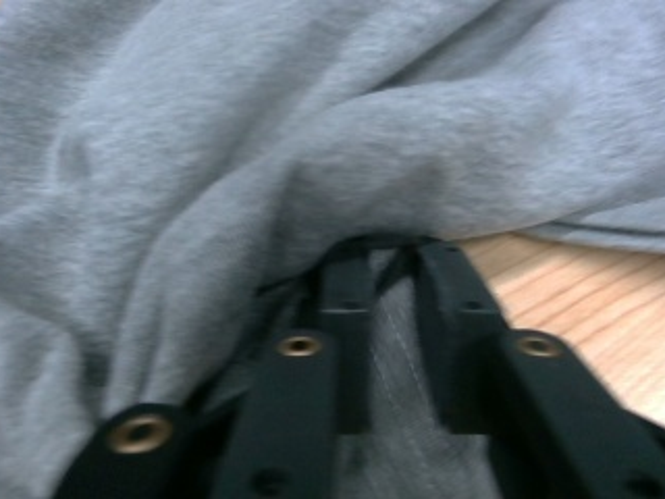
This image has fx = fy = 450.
distance between the grey cloth @ (x=219, y=156) and the point at (x=63, y=44) - 0.066 metres
the point at (x=343, y=67) to the point at (x=156, y=211) straight line - 0.054 metres
distance camera to the grey cloth @ (x=219, y=156) - 0.101 metres
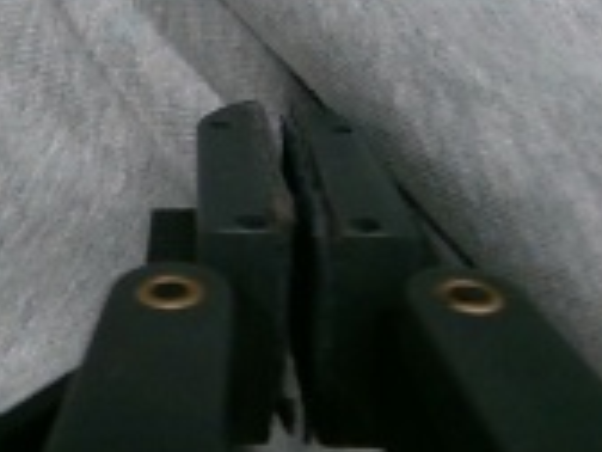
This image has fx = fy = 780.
distance between the point at (x=263, y=231) and the point at (x=306, y=130) - 0.027 metres
the point at (x=571, y=159) to the point at (x=349, y=335) straight line - 0.048 metres
distance camera to the point at (x=571, y=159) - 0.113 metres
